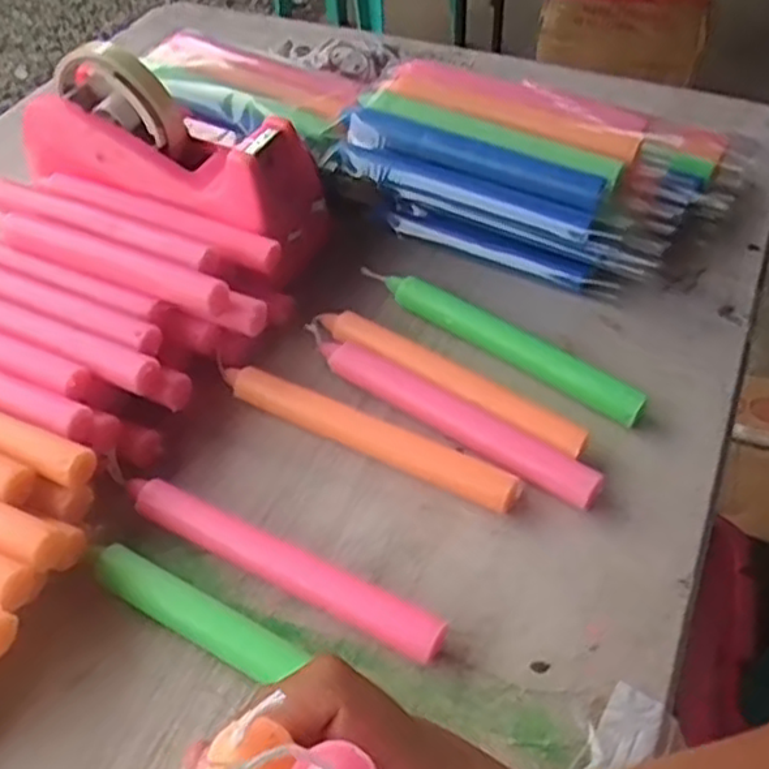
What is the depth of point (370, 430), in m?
0.408
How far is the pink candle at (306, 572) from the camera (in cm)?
36.9
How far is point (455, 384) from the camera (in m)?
0.428
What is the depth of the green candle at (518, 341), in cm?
45.5
